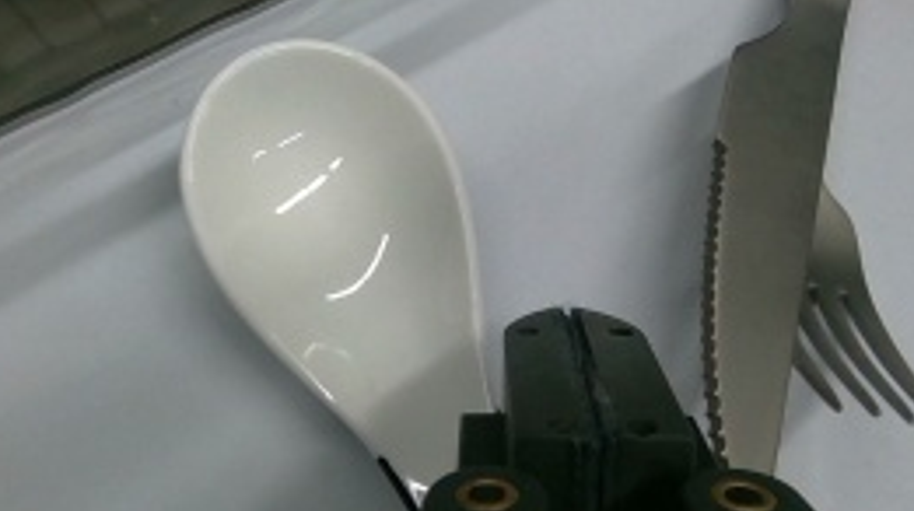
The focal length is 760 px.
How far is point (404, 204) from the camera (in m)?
0.132
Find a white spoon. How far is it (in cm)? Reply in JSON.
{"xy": [334, 229], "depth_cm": 13.0}
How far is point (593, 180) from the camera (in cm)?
14.6
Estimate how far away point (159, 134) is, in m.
0.139
